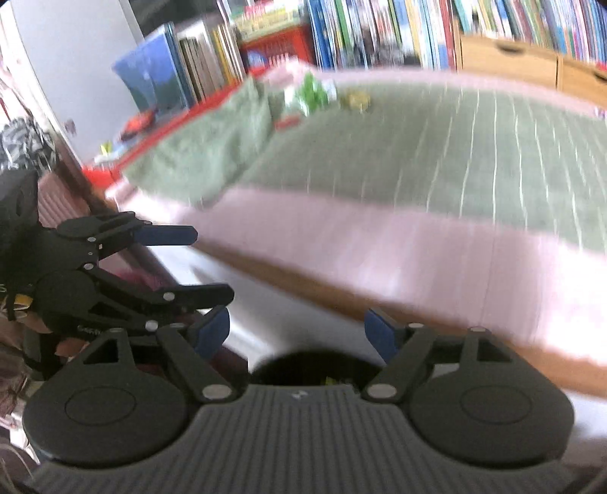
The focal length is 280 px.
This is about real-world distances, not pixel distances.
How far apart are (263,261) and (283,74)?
0.594m

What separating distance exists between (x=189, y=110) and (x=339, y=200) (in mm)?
442

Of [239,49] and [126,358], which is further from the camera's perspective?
[239,49]

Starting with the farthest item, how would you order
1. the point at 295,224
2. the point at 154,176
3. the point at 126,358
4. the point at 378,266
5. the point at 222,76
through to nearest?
the point at 222,76 > the point at 154,176 > the point at 295,224 > the point at 378,266 > the point at 126,358

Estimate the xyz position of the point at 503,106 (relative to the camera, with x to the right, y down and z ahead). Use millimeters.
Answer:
(306, -204, 309)

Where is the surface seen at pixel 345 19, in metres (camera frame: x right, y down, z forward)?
(0.110, -0.542, 0.530)

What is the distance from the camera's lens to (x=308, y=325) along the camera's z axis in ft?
1.240

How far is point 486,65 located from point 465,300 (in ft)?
1.878

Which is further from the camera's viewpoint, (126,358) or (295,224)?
(295,224)

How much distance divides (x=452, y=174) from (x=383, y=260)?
120mm

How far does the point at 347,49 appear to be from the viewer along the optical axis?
0.579m

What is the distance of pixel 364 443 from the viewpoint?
41mm

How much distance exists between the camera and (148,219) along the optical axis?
1.082 ft

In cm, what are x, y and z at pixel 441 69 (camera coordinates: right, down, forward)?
(32.8, -40.0, 50.9)

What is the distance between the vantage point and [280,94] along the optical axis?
1.787ft

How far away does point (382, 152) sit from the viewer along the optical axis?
0.285 meters

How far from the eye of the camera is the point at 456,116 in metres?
0.310

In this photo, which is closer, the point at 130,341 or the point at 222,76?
the point at 130,341

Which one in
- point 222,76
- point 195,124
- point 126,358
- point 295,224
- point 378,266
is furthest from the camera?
point 222,76

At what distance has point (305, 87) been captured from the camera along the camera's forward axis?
40.8 cm

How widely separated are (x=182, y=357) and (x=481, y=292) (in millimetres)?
173

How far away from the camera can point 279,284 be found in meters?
0.226

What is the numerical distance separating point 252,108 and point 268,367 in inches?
17.22
